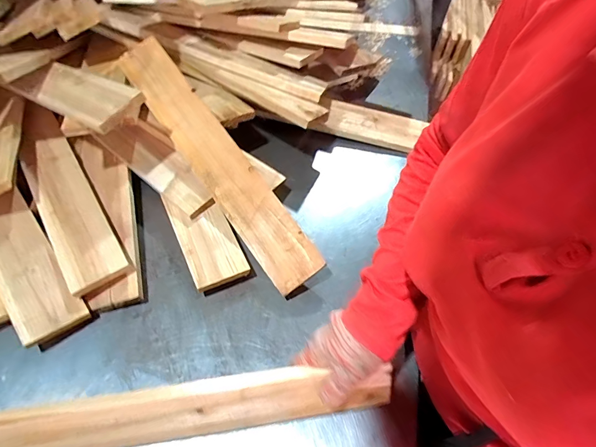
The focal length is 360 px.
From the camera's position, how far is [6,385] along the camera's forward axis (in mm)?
460

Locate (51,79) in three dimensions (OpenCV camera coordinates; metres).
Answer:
(-0.406, -0.237, 0.599)

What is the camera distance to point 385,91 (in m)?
0.830

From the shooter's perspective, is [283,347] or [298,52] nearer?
[283,347]

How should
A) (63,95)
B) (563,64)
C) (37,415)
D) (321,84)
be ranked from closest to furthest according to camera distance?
(563,64) → (37,415) → (63,95) → (321,84)

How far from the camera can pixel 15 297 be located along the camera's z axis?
1.596 feet

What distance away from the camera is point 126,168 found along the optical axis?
0.624m

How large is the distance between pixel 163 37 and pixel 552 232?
2.407ft

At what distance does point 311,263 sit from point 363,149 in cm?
30.1

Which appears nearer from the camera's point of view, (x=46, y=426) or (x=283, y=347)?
(x=46, y=426)

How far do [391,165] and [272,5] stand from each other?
395 mm

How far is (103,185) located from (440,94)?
1.010 metres

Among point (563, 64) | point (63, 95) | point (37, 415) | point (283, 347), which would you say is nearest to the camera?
point (563, 64)

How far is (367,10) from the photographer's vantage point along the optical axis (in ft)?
3.352

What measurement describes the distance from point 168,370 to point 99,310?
136mm

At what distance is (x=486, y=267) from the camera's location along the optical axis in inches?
7.78

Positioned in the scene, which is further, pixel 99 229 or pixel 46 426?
pixel 99 229

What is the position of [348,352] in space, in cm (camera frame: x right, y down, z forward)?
(5.1, 13.2, 37.2)

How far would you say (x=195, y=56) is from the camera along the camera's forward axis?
686mm

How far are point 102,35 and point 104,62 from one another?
2.66 inches

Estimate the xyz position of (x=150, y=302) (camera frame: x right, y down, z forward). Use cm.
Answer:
(-21.6, 11.7, 53.4)

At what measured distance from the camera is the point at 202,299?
0.539 m

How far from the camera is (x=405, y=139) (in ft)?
2.324
